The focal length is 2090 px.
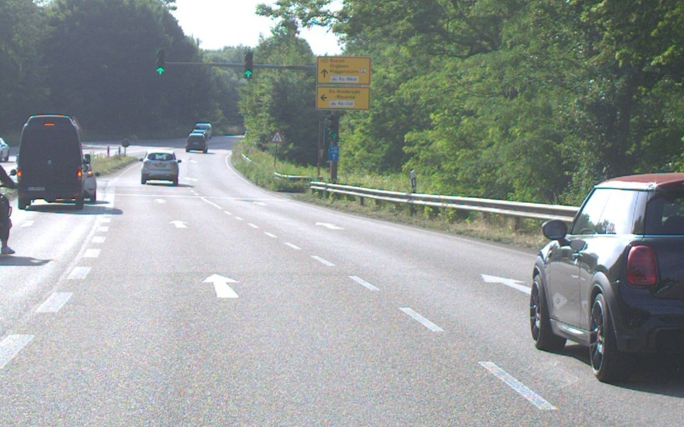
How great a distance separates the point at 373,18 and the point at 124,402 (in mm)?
49934

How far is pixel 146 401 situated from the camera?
522 inches

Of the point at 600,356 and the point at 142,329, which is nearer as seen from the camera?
the point at 600,356

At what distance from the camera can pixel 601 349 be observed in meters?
15.2

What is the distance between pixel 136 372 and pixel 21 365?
0.98 m

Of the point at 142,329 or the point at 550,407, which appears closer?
the point at 550,407

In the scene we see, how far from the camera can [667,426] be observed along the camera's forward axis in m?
12.3

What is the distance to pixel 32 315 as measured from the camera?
2048cm

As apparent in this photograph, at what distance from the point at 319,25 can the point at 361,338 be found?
162 feet

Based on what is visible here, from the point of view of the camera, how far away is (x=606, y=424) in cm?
1220

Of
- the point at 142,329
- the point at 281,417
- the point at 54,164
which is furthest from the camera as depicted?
the point at 54,164

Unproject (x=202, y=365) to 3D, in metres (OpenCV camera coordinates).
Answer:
(-1.05, 1.14, 15.74)

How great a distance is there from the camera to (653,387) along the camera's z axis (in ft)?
43.8

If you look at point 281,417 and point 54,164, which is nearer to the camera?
point 281,417

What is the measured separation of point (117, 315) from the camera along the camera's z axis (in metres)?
20.5

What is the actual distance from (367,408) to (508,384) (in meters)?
1.75

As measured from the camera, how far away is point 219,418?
12.5 meters

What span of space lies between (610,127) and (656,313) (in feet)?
99.4

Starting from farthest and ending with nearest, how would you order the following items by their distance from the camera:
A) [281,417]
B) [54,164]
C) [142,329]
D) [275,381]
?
[54,164], [142,329], [275,381], [281,417]

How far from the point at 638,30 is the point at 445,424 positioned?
2598cm

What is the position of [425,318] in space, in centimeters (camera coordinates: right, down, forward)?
(82, 102, 2036)

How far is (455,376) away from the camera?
15023 mm

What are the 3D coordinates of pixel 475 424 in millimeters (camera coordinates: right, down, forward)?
(780, 1229, 12280)
